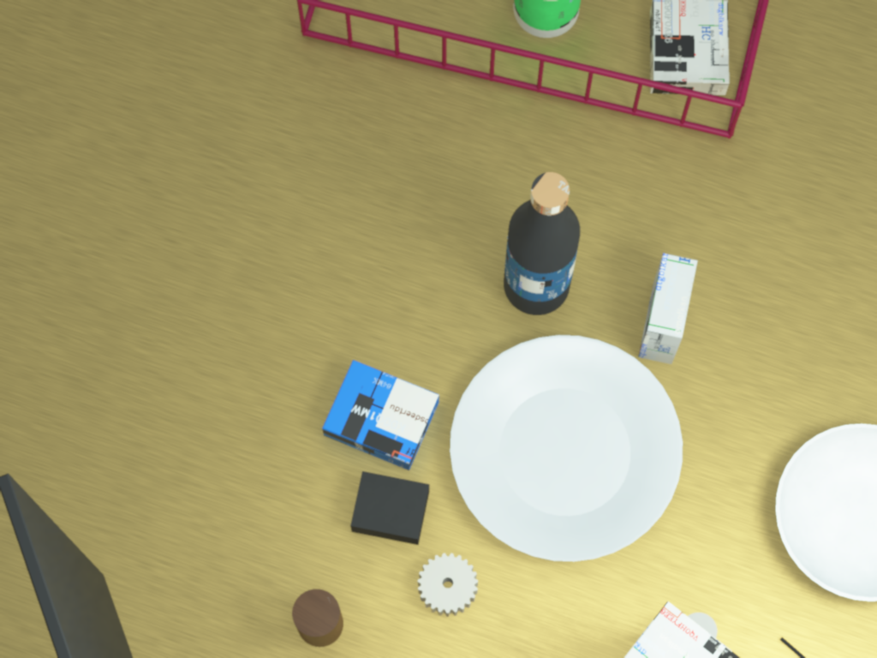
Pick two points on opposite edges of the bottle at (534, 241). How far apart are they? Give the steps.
Real size ~ 5.7 cm
Edge pixels: (508, 237), (576, 249)
Apparent size = sqrt((576 - 508)**2 + (249 - 237)**2) = 69 px
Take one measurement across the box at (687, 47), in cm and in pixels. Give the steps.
Real size ~ 7.2 cm
Edge pixels: (650, 47), (728, 47)
Apparent size = 728 - 650 = 78 px
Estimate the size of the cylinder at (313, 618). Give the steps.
Real size ~ 3.9 cm
Edge pixels: (295, 625), (340, 610)
Apparent size = sqrt((340 - 295)**2 + (625 - 610)**2) = 47 px
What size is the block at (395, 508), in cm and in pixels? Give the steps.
Real size ~ 6.0 cm
Edge pixels: (355, 501), (424, 514)
Apparent size = sqrt((424 - 355)**2 + (514 - 501)**2) = 70 px
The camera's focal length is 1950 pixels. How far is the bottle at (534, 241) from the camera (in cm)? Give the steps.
Distance = focal length * real size / apparent size = 1950 * 5.7 / 69 = 161.1 cm
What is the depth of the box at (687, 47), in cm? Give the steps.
Distance = focal length * real size / apparent size = 1950 * 7.2 / 78 = 180.0 cm
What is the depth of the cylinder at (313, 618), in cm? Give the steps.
Distance = focal length * real size / apparent size = 1950 * 3.9 / 47 = 161.8 cm
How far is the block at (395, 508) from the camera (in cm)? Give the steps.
Distance = focal length * real size / apparent size = 1950 * 6.0 / 70 = 167.1 cm
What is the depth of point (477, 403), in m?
1.703
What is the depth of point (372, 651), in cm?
165.7
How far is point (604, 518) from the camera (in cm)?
168.2
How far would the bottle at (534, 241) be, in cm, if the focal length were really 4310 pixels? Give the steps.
Distance = focal length * real size / apparent size = 4310 * 5.7 / 69 = 356.0 cm
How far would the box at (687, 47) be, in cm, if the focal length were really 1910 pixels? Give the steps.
Distance = focal length * real size / apparent size = 1910 * 7.2 / 78 = 176.3 cm
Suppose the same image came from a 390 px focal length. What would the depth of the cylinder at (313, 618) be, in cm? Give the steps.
Distance = focal length * real size / apparent size = 390 * 3.9 / 47 = 32.4 cm
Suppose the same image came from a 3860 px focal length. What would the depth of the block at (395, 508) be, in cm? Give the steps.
Distance = focal length * real size / apparent size = 3860 * 6.0 / 70 = 330.9 cm
